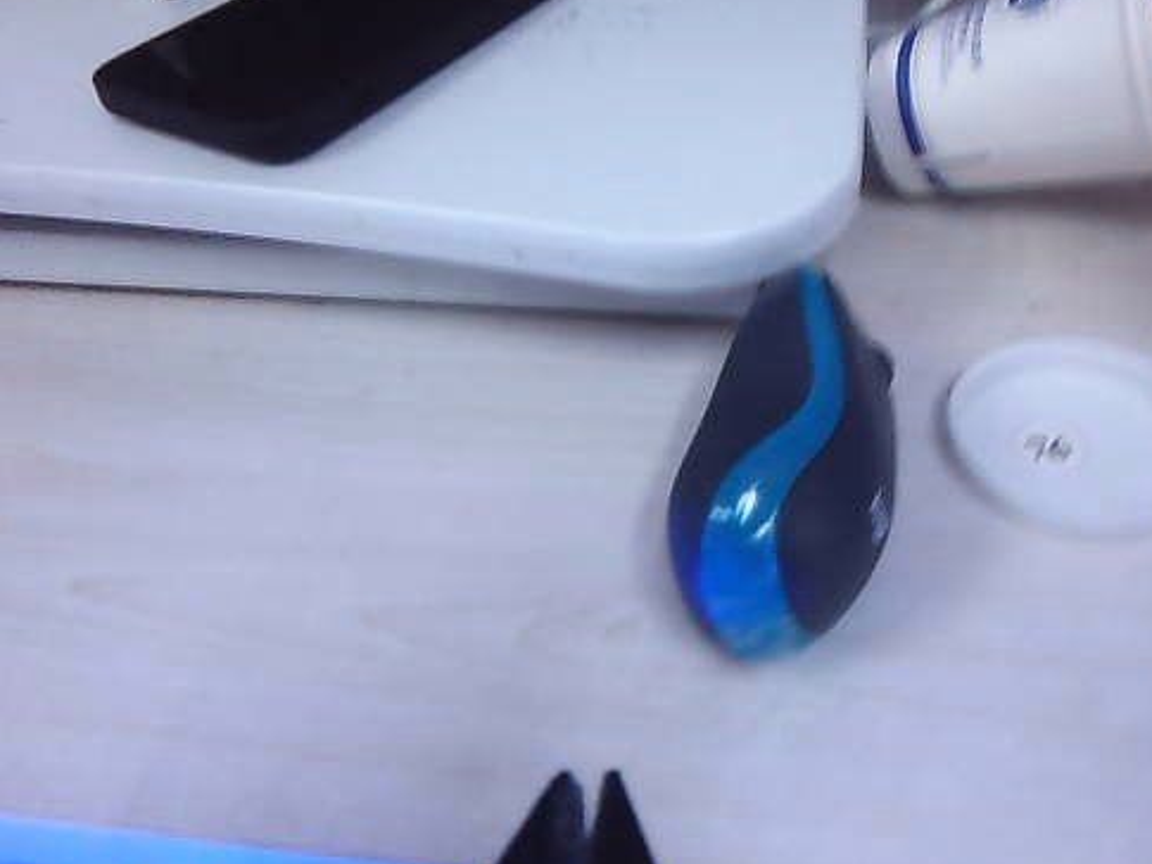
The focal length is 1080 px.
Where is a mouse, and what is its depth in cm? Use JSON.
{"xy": [789, 466], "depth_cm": 20.8}
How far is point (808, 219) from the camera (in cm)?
26.3
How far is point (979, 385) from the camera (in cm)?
29.2
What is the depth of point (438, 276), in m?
0.306
